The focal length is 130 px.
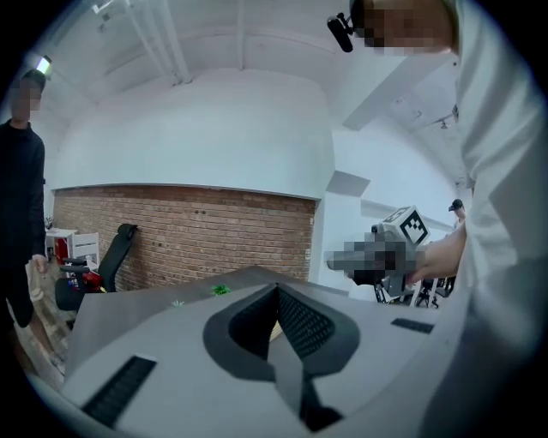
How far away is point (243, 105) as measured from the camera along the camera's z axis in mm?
1064

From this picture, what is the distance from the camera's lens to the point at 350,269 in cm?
19.8

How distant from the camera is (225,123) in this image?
103.3cm

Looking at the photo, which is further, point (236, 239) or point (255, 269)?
point (236, 239)

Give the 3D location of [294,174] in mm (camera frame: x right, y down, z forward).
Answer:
(184, -400, 1117)

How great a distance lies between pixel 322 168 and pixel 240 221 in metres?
0.921

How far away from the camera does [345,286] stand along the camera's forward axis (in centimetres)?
107.2

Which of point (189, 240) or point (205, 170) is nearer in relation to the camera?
point (205, 170)

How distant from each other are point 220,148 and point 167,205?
0.757m

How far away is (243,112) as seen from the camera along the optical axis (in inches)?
41.80

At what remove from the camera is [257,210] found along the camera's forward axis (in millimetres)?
1193

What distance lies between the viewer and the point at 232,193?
1.163 metres

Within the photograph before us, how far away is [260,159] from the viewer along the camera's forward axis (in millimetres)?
1074

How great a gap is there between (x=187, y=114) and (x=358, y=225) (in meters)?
2.073

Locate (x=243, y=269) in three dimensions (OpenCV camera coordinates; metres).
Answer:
(-0.247, 0.418, 1.012)

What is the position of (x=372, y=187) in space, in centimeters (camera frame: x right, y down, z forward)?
(109.2, -35.3, 121.4)

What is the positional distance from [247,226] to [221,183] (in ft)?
1.471

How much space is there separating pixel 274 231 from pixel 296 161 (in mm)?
680

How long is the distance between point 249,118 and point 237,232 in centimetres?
111.8

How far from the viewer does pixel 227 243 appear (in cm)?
114.1
